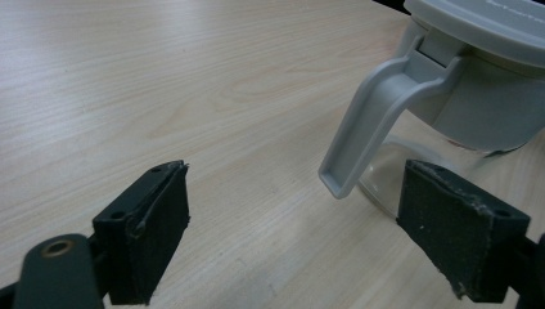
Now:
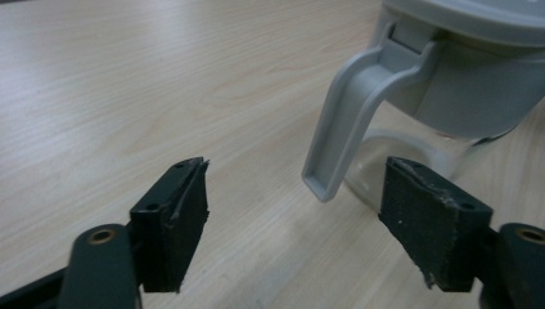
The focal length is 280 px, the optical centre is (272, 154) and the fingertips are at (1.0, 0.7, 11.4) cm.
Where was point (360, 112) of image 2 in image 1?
[384, 117]
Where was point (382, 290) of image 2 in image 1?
[386, 286]
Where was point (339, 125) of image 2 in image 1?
[361, 126]
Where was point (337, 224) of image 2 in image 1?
[347, 221]
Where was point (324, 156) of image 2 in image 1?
[343, 154]
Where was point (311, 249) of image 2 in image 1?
[322, 242]
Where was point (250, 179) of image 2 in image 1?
[266, 172]
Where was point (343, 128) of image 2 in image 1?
[365, 129]
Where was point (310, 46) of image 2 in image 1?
[328, 50]
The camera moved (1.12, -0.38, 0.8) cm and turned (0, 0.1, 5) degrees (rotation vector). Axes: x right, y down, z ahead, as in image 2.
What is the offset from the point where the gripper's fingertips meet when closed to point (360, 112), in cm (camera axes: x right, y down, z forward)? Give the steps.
Match in image 1: (384, 117)
Lens distortion: small
Corrected for the turn = (384, 117) rotated by (0, -0.1, -5) degrees = (380, 107)
Parallax in x = 380 - 360 = 20 px
Pixels from centre = 380 - 272 = 108 px
Depth = (focal length * move right - pixels from centre * move ahead) / parallax = (280 * 1.12 - 108 * 0.8) / 20 = (313.6 - 86.4) / 20 = 227.2 / 20 = 11.4 cm
Right of the camera = (x - centre x) * depth / focal length = (360 - 272) * 11.4 / 280 = 3.6 cm
Down from the camera = (y - centre y) * depth / focal length = (112 - 154) * 11.4 / 280 = -1.7 cm
From the fingertips = (right, down, depth) - fingertips = (3.6, -1.7, 11.4) - (1.0, 0.7, 11.4) = (2.6, -2.4, 0.0) cm
Would the fingertips close on that exact spot? no
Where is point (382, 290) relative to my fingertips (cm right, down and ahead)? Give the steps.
Match in image 1: (386, 286)
Lens distortion: small
Corrected for the turn = (386, 286) rotated by (0, -0.1, -5) degrees = (396, 275)
Parallax in y = 275 - 290 = -15 px
Pixels from centre = 275 - 154 = 121 px
Depth = (focal length * move down - pixels from centre * move ahead) / parallax = (280 * (-0.38) - 121 * 0.8) / (-15) = (-106.4 - 96.8) / (-15) = -203.2 / (-15) = 13.5 cm
Right of the camera = (x - centre x) * depth / focal length = (382 - 272) * 13.5 / 280 = 5.3 cm
Down from the camera = (y - centre y) * depth / focal length = (290 - 154) * 13.5 / 280 = 6.6 cm
From the fingertips = (right, down, depth) - fingertips = (5.3, 6.6, 13.5) - (1.0, 0.7, 11.4) = (4.3, 5.9, 2.1) cm
Would the fingertips close on that exact spot? no
